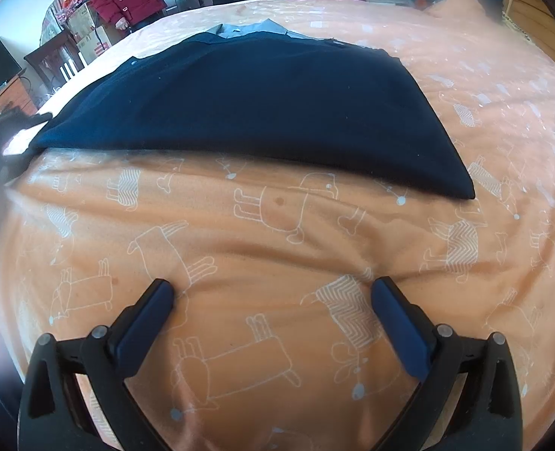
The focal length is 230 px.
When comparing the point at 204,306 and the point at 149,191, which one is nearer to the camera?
the point at 204,306

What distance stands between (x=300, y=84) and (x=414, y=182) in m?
0.12

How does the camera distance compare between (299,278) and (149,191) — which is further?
(149,191)

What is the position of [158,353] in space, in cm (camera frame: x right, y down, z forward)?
(-5.7, 6.3, 8.9)

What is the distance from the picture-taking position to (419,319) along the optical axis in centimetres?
6.7

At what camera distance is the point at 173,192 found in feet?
0.44

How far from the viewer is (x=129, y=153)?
159mm

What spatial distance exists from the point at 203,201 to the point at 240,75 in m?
0.12

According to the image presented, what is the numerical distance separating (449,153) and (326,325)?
0.15 metres

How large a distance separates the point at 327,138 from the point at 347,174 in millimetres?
27

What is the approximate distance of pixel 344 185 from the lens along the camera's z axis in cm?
13.1

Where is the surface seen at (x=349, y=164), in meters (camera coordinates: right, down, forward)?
(0.044, -0.037, 0.134)

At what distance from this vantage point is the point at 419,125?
143 millimetres

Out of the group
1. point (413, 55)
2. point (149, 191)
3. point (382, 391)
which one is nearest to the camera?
point (382, 391)

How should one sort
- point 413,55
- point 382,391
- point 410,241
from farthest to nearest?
point 413,55 → point 410,241 → point 382,391

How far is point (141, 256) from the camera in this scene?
11.9 cm

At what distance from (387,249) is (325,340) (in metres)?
0.06

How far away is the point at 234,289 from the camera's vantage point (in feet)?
0.35

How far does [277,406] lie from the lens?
7.8cm

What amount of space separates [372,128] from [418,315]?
12.5cm

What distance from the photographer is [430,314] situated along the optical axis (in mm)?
91

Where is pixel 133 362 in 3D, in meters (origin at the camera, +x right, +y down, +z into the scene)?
(-0.050, 0.050, 0.060)

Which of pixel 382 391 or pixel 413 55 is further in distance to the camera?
pixel 413 55
